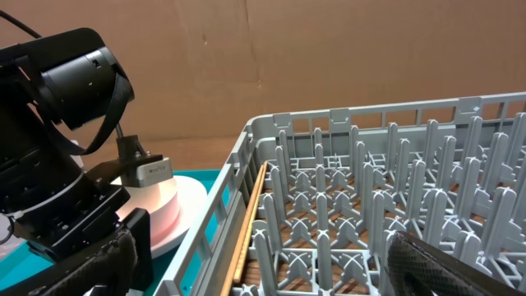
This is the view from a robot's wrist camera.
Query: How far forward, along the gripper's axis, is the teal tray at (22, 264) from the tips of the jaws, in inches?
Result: Around 7.4 in forward.
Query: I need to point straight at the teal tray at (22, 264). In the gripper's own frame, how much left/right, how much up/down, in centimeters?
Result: Move 32.8 cm to the left and 22.6 cm down.
